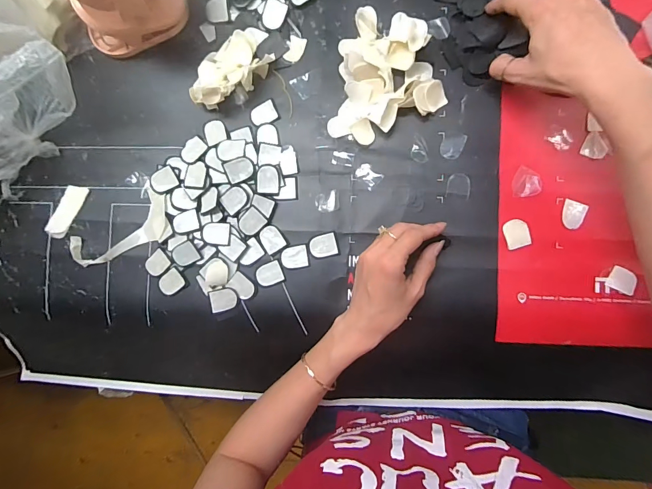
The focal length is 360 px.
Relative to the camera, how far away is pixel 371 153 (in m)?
0.411

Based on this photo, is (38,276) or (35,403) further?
(35,403)

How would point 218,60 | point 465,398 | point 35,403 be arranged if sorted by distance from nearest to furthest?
point 218,60 < point 465,398 < point 35,403

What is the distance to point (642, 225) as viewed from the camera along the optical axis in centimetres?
29.7

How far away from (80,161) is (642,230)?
588 mm

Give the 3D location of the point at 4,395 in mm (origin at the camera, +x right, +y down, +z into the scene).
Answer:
(-1024, 481, 1155)

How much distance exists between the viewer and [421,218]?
0.399 meters

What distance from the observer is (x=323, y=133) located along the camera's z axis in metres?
0.414

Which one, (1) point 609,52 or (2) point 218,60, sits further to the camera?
(2) point 218,60

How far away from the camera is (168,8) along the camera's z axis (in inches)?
16.65

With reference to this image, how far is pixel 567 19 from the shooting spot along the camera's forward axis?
29.6 cm

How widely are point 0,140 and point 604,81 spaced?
0.596m

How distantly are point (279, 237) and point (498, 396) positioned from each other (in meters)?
0.336

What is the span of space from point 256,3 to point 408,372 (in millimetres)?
480

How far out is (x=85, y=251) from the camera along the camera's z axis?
0.438 m

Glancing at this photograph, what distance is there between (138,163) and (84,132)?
8.1 cm

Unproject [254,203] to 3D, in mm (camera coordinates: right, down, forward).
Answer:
(-82, -46, 413)

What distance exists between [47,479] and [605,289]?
5.552ft

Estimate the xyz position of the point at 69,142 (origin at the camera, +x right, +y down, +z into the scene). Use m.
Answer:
(-0.315, -0.125, 0.447)

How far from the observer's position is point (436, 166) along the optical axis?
401 mm

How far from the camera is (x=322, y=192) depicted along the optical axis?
41.3 cm

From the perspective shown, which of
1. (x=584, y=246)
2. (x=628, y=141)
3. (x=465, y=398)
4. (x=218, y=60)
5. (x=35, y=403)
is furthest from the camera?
(x=35, y=403)

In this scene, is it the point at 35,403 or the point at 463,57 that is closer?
the point at 463,57
